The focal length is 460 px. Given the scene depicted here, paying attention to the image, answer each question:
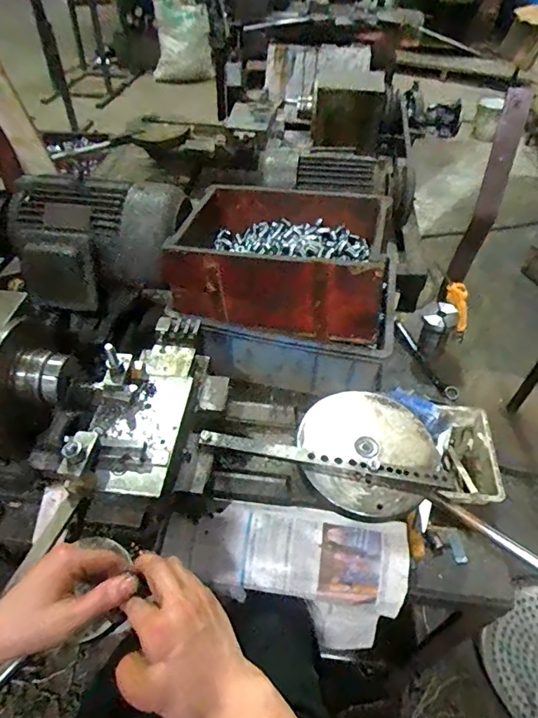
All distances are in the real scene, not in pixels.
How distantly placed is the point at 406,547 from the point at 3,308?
0.619 meters

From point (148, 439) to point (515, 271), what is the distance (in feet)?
7.697

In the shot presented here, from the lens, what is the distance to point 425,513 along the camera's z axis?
2.152 feet

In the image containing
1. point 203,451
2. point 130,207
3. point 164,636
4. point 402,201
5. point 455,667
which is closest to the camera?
point 164,636

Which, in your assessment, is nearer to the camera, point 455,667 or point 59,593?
point 59,593

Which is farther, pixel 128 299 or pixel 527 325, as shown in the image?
pixel 527 325

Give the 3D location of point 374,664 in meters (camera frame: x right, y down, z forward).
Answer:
(0.258, 0.750, 1.131)

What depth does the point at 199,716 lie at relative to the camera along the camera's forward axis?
31.7 cm

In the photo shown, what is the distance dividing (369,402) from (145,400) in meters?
0.323

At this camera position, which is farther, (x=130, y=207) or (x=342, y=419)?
(x=130, y=207)

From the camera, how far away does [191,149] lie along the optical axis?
53.91 inches

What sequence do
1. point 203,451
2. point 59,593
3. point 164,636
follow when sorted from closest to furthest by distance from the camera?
1. point 164,636
2. point 59,593
3. point 203,451

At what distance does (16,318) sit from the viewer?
1.886 feet

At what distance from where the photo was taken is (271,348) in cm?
82.6

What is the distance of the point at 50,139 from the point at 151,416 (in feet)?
7.838

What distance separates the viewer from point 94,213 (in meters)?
0.796

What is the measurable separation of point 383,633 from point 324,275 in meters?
0.938

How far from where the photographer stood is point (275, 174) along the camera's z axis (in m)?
1.012

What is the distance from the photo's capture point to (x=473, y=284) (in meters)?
2.478

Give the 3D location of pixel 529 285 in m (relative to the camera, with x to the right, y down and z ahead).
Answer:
(1.323, -0.373, 2.339)

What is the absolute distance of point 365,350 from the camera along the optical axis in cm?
77.7

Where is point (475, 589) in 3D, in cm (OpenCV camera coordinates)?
(29.5, 32.8, 65.6)

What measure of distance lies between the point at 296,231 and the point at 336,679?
1056mm
